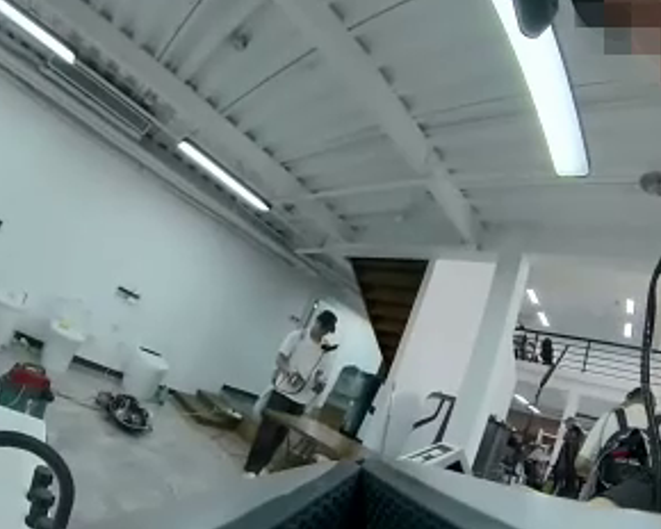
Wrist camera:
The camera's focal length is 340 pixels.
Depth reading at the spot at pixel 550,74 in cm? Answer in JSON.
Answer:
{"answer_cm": 127}
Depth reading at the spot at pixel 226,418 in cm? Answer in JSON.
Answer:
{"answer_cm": 420}
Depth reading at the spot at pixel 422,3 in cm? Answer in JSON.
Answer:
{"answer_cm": 158}
